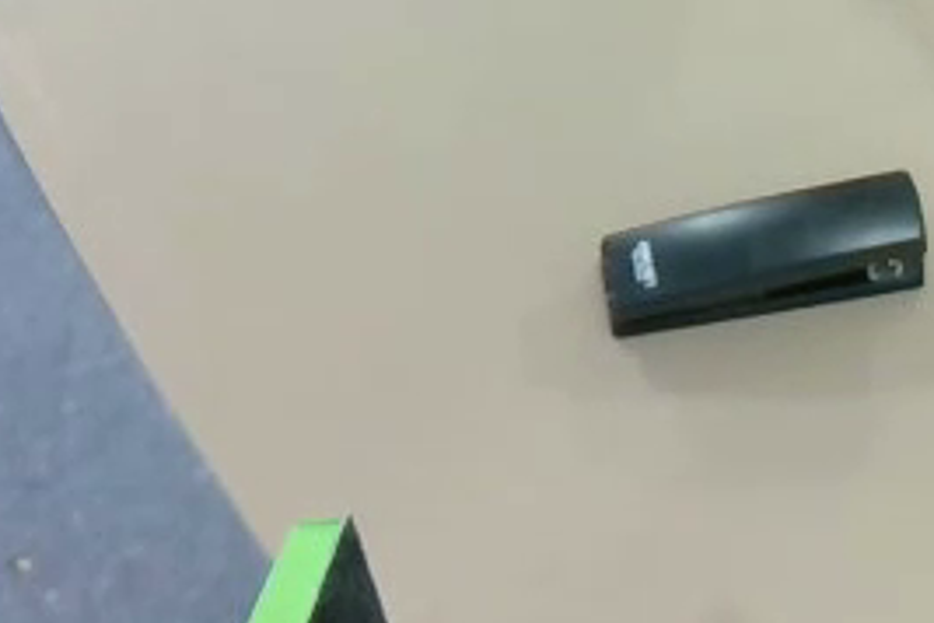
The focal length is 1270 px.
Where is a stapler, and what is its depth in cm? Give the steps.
Position in the image: (760, 257)
Edge pixels: (603, 290), (925, 225)
Size in the image = sqrt((925 - 603)^2 + (290 - 225)^2) = 328 px
Real size ≈ 11.4 cm
Depth = focal length * real size / size in the image = 1270 * 11.4 / 328 = 44.1 cm
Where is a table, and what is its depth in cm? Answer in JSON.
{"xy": [379, 1], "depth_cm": 52.6}
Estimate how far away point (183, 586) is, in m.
1.309
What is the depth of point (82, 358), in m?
1.413
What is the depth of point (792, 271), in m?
0.436
